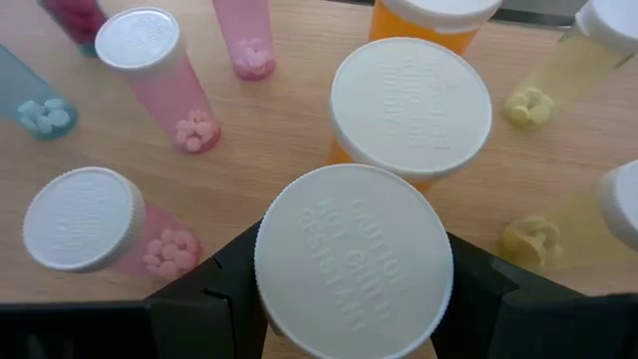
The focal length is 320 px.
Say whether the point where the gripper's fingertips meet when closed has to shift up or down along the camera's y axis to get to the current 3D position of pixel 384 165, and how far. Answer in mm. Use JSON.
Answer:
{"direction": "up", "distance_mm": 22}

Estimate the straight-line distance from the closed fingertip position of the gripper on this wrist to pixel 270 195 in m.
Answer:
0.046

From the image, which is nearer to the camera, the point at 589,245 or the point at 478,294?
the point at 478,294

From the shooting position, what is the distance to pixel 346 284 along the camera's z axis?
0.226ft

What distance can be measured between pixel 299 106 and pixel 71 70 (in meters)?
0.119

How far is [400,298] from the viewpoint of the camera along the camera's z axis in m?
0.068

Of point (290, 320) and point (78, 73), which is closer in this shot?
point (290, 320)

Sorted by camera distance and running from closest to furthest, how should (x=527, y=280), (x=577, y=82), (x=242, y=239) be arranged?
(x=527, y=280) → (x=242, y=239) → (x=577, y=82)

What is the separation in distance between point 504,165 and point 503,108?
0.032 metres

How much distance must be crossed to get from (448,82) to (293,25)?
0.397 feet

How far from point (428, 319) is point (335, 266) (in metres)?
0.022

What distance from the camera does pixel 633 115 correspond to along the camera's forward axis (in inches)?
6.37

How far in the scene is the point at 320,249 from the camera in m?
0.071

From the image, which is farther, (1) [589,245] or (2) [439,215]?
(2) [439,215]

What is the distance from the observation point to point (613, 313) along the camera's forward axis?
0.131 ft

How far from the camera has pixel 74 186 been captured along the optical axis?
0.075 metres

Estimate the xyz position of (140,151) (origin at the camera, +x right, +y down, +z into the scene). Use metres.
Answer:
(-0.081, -0.013, 0.148)

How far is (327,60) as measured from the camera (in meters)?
0.168

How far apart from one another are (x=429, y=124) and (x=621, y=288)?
124 mm

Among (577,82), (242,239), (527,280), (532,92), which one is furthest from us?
(532,92)

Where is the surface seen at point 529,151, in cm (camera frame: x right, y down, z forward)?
(10.1, -1.3, 15.4)

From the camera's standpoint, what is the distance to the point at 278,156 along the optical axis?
14.8cm

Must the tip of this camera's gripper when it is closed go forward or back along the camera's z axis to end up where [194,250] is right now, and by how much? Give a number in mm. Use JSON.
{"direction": "forward", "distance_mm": 19}

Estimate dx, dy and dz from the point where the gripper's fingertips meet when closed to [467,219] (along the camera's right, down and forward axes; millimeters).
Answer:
(54, -1, 31)

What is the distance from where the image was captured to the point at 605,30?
106 millimetres

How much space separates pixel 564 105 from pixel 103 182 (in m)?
0.179

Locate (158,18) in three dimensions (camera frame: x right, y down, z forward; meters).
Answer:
(-0.047, -0.047, 0.095)
